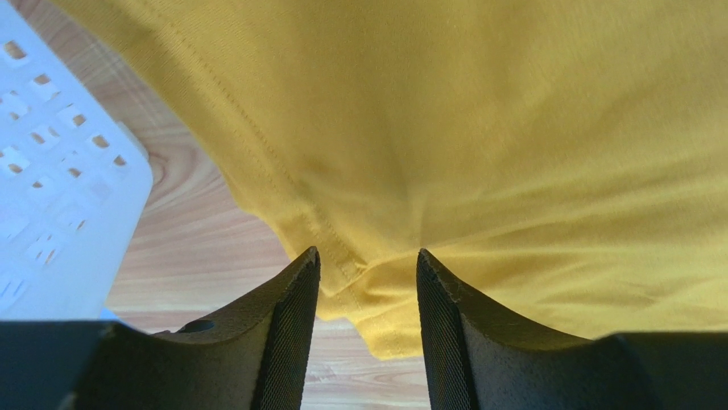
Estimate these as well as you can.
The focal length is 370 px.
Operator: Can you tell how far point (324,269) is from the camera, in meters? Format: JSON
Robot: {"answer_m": 0.174}
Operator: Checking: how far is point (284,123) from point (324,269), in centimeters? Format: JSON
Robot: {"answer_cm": 7.2}
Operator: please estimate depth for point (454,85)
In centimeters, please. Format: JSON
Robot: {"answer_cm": 11.2}
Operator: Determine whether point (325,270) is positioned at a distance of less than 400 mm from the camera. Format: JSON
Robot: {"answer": true}
